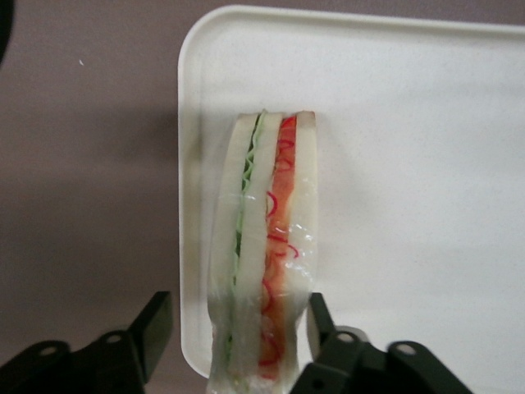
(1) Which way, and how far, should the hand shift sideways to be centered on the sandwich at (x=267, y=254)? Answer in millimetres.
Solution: Just about 13 millimetres to the right.
